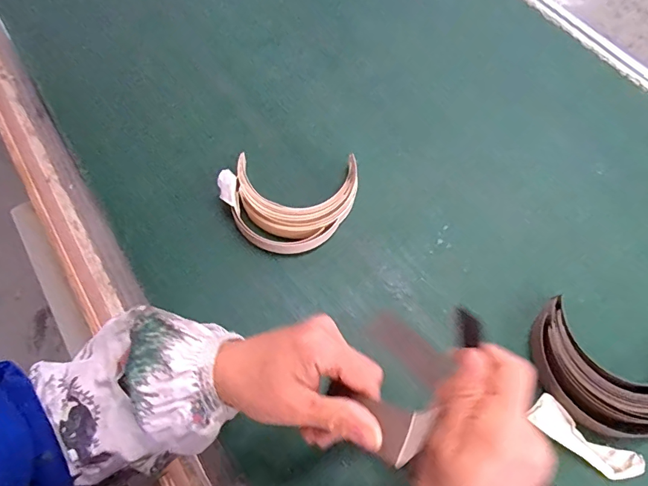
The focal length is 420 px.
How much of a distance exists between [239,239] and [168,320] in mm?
245

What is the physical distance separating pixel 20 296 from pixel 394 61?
1.400 metres

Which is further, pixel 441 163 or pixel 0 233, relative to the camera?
pixel 0 233

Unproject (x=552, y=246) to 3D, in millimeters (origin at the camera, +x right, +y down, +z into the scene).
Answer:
(294, 5, 548)

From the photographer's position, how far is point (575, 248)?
1.787ft

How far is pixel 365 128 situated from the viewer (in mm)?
612

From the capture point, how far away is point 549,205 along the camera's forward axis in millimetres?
579

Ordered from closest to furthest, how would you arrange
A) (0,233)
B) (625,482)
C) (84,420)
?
(84,420)
(625,482)
(0,233)

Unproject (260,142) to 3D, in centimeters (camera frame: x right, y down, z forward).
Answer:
(-9.0, -14.2, 60.1)

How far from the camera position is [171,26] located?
31.53 inches

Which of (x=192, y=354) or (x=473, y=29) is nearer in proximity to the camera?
(x=192, y=354)

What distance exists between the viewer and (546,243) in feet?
1.809

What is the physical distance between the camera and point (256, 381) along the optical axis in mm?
259

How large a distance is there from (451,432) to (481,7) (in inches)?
30.27

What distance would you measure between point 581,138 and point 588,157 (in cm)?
3.5

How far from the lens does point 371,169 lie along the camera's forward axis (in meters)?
0.579

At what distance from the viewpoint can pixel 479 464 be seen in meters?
0.227

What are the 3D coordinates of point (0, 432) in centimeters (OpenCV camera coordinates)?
(-21.5, 12.6, 28.3)

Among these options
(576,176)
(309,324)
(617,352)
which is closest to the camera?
(309,324)

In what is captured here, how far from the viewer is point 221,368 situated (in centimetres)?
27.4

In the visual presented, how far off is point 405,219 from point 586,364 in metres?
0.259

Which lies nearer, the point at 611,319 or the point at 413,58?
the point at 611,319

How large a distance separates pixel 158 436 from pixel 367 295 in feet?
0.969
